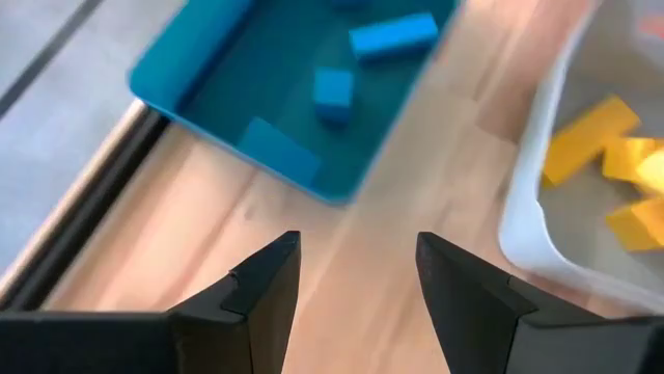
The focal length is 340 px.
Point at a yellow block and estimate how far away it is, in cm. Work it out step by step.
Location: (579, 141)
Opposite edges: (572, 124), (595, 155)
Apparent size = √((595 - 572)² + (155 - 124)²) = 39 px
Real size ≈ 2.9 cm
Depth = focal length · real size / apparent size = 340 · 2.9 / 39 = 25.3 cm
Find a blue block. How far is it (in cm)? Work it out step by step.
Location: (405, 35)
Opposite edges: (351, 44), (437, 29)
Apparent size = √((437 - 351)² + (44 - 29)²) = 87 px
Real size ≈ 7.5 cm
Depth = focal length · real size / apparent size = 340 · 7.5 / 87 = 29.3 cm
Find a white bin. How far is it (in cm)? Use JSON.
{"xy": [620, 69], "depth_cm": 26.5}
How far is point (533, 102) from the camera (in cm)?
28.3
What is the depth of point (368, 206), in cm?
27.0
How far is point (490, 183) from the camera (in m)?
0.268
